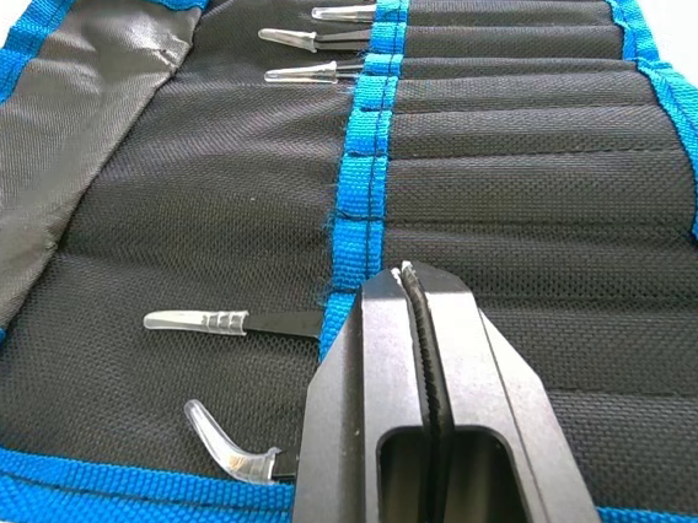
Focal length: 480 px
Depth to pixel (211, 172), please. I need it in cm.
Roughly 13.1 cm.
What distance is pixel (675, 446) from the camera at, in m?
Around 0.084 m.
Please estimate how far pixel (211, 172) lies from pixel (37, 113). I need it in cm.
They're about 6.8 cm apart.
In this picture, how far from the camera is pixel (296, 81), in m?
Its depth is about 0.163 m.
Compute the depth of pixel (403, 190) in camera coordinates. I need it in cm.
Close to 12.0 cm.
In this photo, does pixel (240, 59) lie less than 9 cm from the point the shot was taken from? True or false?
False
